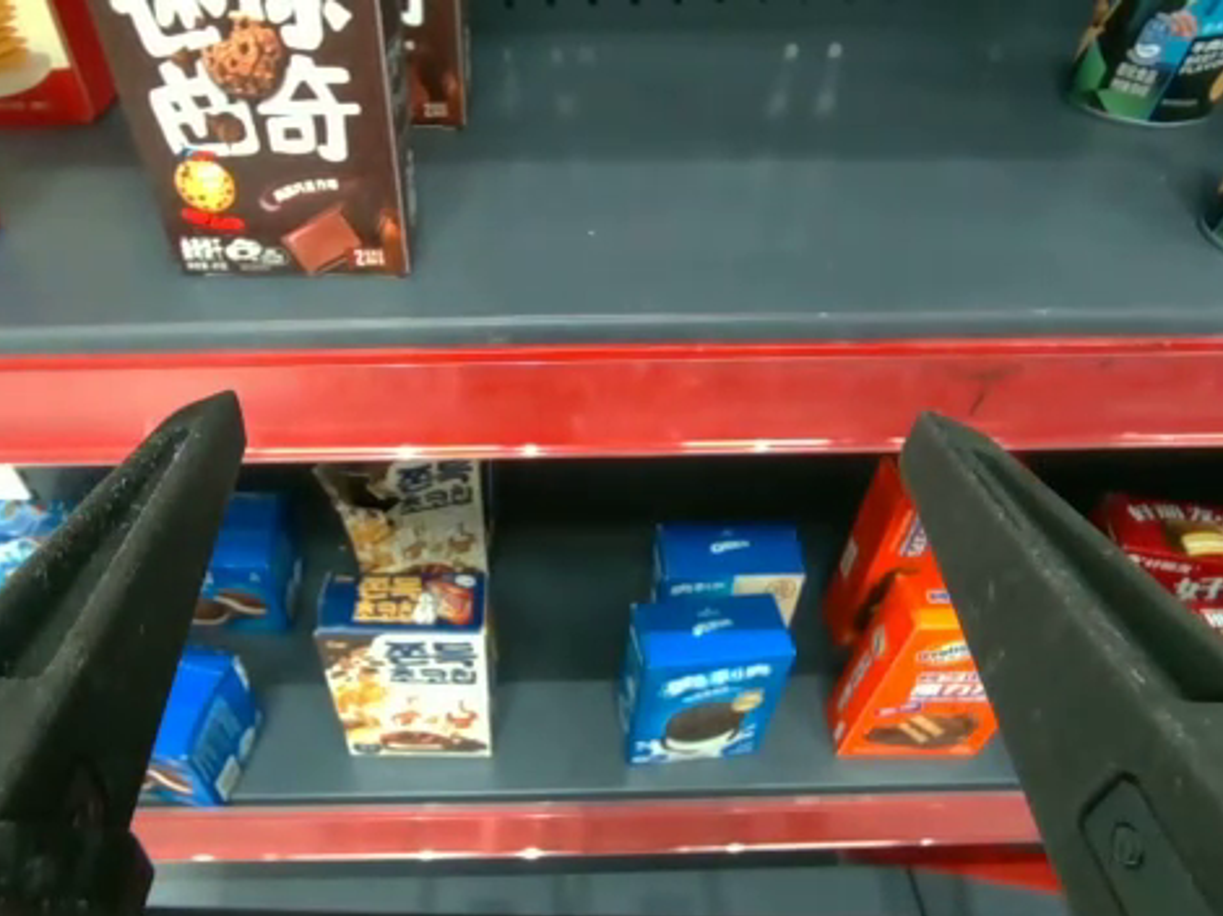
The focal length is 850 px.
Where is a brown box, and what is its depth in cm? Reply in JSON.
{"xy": [258, 79], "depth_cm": 27.0}
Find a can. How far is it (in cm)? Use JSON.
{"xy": [1167, 48], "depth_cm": 38.7}
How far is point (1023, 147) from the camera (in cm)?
40.2
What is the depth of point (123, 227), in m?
0.353
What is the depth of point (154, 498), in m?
0.099
